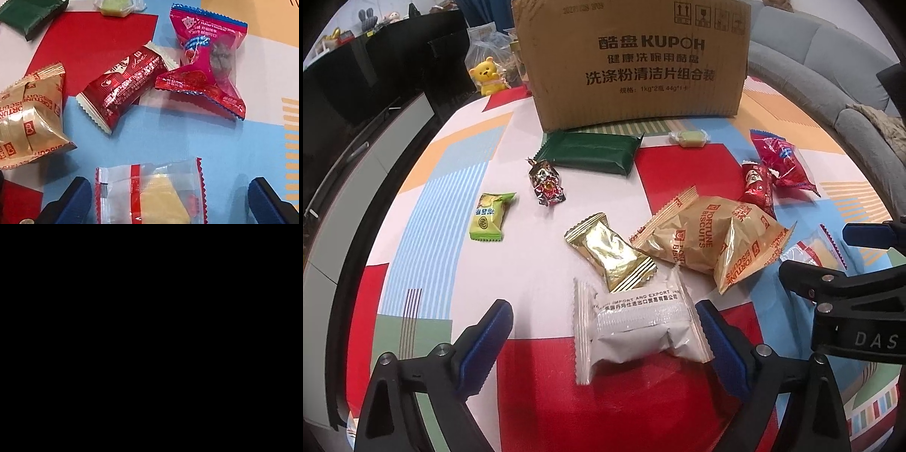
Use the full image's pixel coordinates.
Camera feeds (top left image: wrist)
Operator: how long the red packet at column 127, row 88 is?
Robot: 5.8 cm.
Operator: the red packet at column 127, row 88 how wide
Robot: 2.5 cm.
